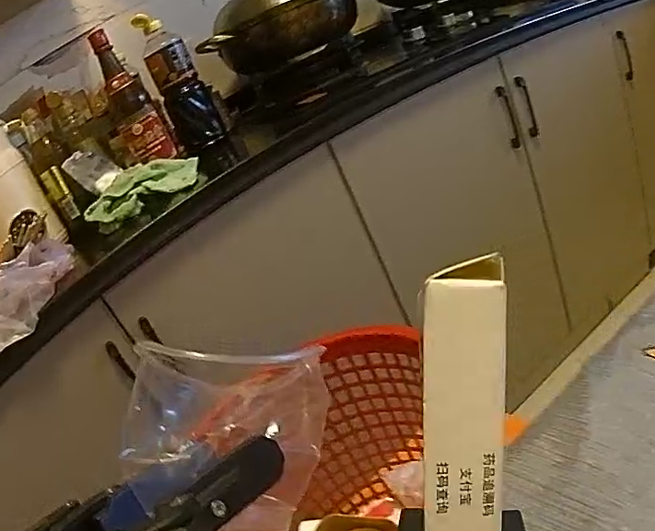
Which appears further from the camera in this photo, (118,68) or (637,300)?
(637,300)

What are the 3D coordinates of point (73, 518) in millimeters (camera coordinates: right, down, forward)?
(-104, 90, 189)

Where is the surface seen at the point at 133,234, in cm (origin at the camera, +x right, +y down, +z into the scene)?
(-25.9, -4.9, 72.3)

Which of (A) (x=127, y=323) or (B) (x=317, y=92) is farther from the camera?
(B) (x=317, y=92)

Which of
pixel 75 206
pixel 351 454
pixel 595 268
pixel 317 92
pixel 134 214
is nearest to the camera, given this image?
pixel 351 454

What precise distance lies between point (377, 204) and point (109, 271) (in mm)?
423

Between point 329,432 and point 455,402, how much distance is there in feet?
1.120

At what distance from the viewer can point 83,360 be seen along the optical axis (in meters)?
0.706

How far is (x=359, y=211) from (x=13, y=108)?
728 millimetres

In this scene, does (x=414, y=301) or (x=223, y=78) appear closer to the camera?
(x=414, y=301)

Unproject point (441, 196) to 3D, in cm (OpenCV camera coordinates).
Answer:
(19.3, -12.2, 96.4)

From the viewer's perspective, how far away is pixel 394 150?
898 millimetres

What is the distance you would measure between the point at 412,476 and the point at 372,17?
4.377ft

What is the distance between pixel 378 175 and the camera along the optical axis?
0.891m

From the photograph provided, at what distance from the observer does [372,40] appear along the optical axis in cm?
134.8

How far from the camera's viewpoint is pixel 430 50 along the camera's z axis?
969mm

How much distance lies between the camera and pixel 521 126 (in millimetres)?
1027

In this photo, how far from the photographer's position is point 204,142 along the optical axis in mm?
959

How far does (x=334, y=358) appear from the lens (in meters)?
0.389

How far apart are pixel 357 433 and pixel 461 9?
111.5 centimetres

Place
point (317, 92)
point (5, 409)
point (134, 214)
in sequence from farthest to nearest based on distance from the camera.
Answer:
point (317, 92)
point (134, 214)
point (5, 409)

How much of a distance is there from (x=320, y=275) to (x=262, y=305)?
0.339 ft

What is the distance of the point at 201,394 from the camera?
22.1cm
